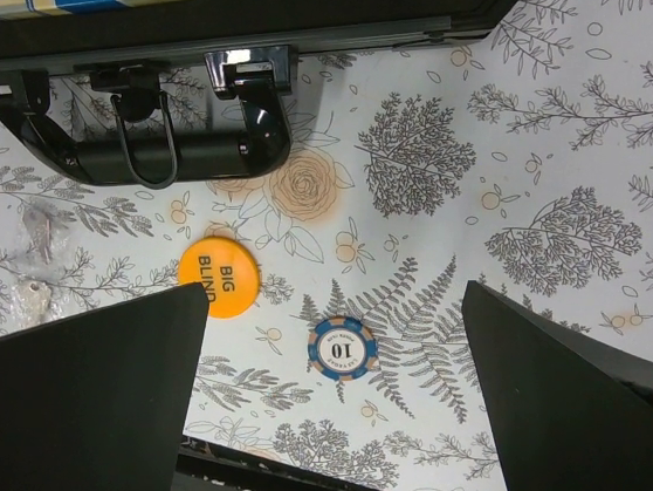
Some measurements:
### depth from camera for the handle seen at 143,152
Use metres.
0.232

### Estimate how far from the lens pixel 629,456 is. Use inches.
2.5

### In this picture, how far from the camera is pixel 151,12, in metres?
0.183

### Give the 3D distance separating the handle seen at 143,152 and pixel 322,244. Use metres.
0.103

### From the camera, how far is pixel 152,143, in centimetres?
23.0

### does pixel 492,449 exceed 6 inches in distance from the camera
yes

